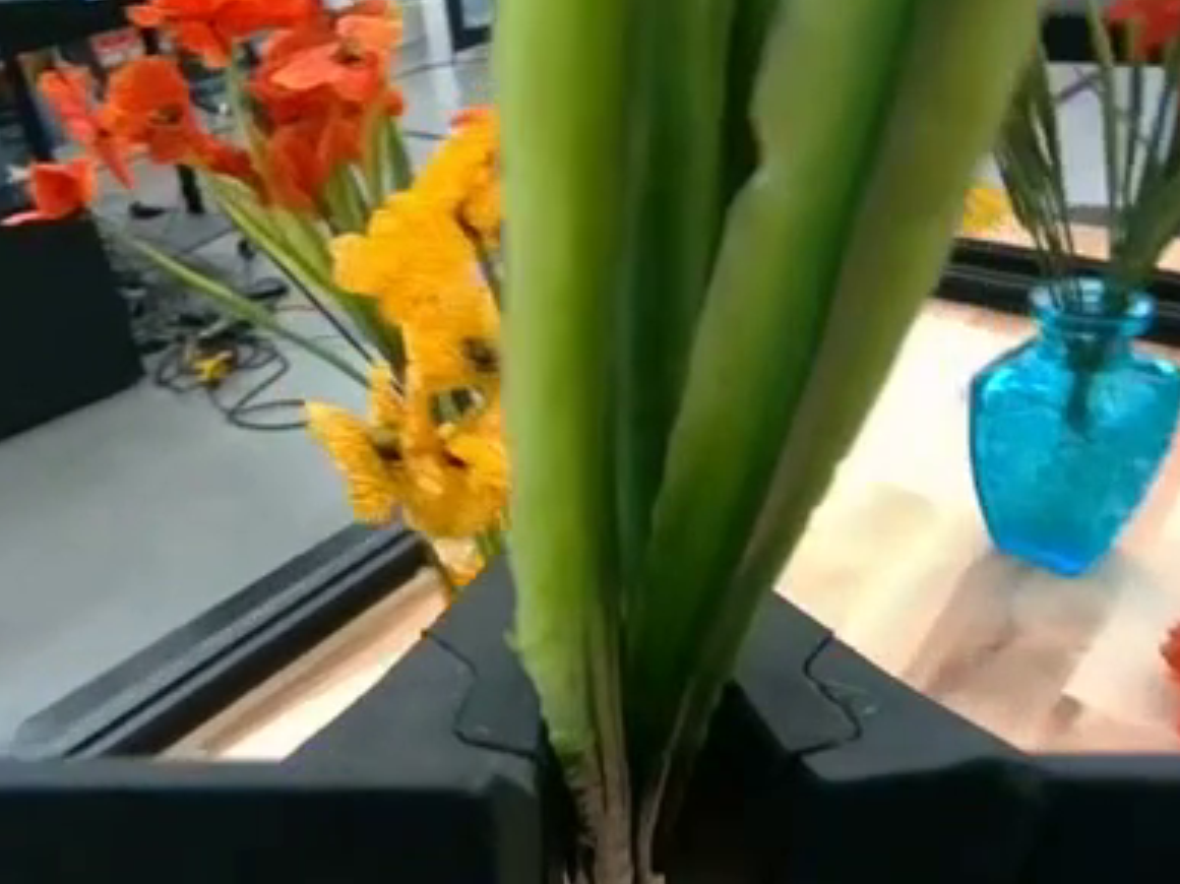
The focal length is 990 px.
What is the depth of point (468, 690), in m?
0.066
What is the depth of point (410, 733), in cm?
6.1
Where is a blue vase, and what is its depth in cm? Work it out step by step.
Location: (1071, 400)
Edges: (979, 375), (1159, 465)
Size in pixels = √((1159 − 979)² + (465 − 375)²) = 201 px
Actual size ≈ 8.5 cm
Distance = focal length × actual size / size in pixels = 990 × 8.5 / 201 = 41.9 cm
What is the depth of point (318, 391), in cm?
256.8
